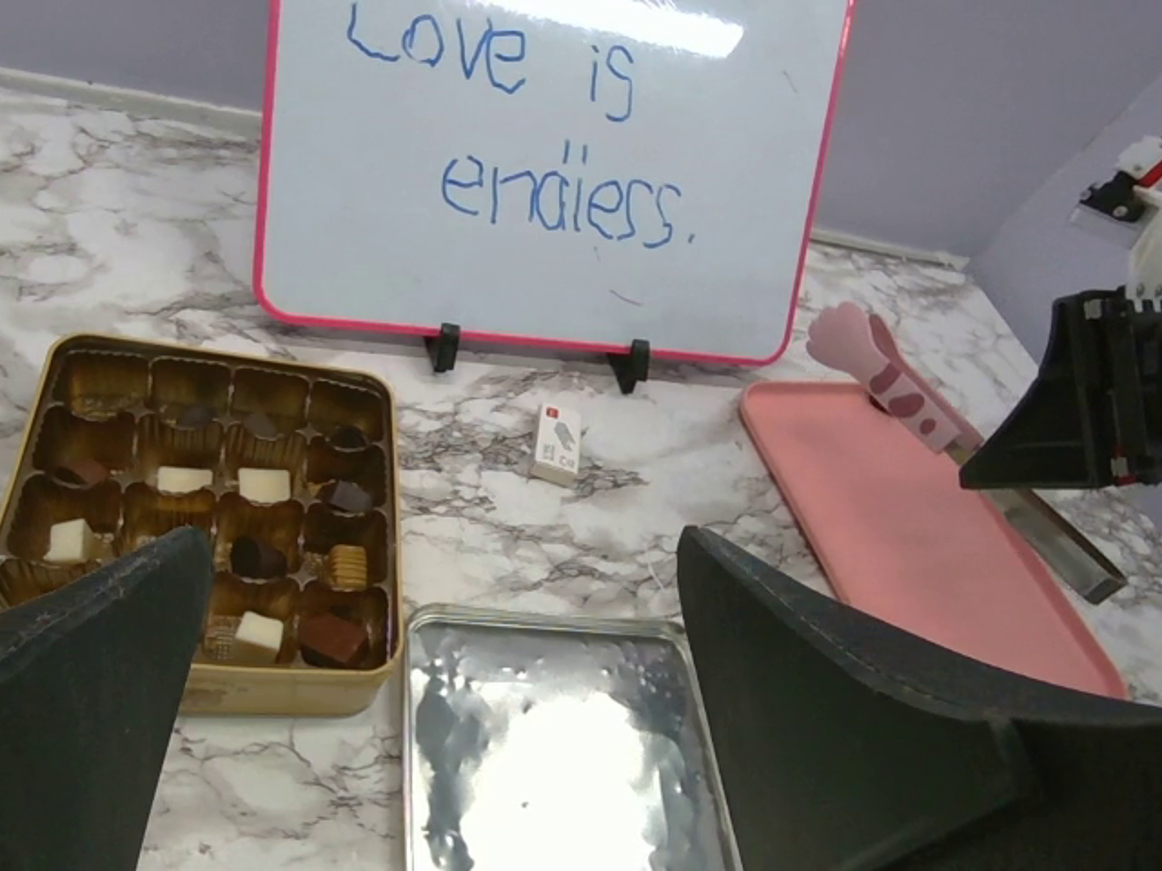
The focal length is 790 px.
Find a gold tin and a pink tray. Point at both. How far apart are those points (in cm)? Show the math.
Gold tin: at (147, 407), depth: about 42.7 cm
Pink tray: at (928, 563), depth: about 59.8 cm
Offset across the image: about 53.6 cm
Depth offset = 59.8 - 42.7 = 17.1 cm
Straight-line distance = sqrt(offset across the image^2 + depth offset^2) = sqrt(53.6^2 + 17.1^2) = 56.3 cm
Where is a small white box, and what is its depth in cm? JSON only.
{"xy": [554, 463], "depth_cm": 51.8}
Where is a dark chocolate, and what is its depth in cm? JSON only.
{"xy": [78, 472], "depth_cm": 38.9}
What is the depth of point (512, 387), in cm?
56.9
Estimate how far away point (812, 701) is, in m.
0.09
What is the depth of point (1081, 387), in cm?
39.5
